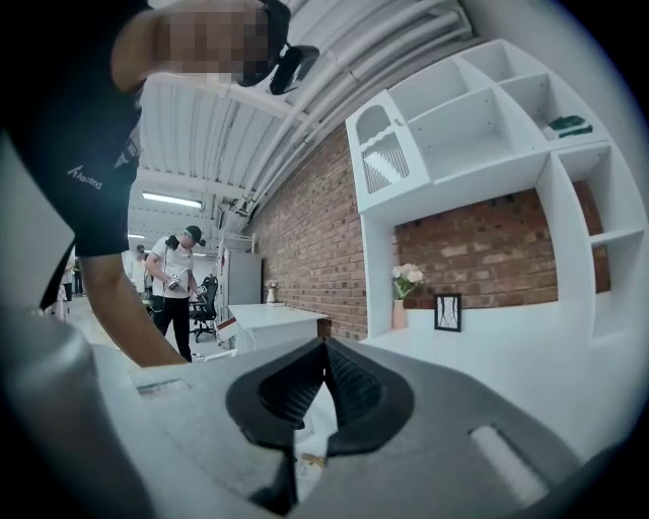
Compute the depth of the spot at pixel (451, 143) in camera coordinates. 0.512m
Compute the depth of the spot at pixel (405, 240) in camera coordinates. 0.786m
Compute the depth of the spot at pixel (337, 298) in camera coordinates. 1.149m
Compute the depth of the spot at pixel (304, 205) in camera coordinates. 1.644m
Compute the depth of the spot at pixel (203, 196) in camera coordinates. 2.728m
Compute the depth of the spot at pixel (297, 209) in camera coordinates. 1.756m
